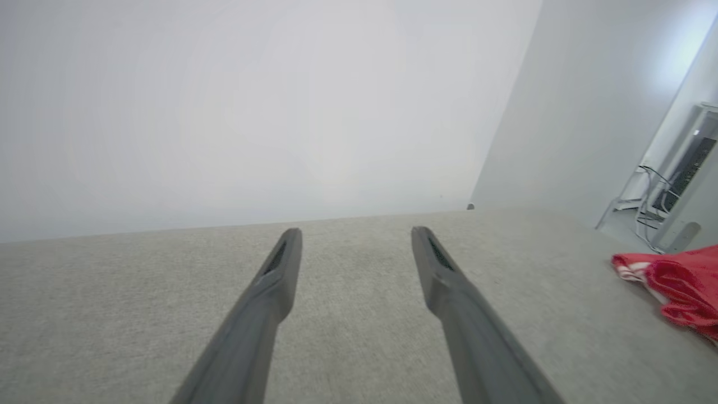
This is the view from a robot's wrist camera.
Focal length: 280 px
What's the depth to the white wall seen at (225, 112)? 41.1 centimeters
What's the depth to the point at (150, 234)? 29.3 centimeters
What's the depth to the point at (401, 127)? 55.3 centimeters
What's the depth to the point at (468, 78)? 57.0 centimeters
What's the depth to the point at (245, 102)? 41.6 centimeters
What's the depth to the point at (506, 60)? 59.2 centimeters
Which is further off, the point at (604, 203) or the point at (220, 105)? the point at (604, 203)
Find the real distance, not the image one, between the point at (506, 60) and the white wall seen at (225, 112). 56.9 centimeters
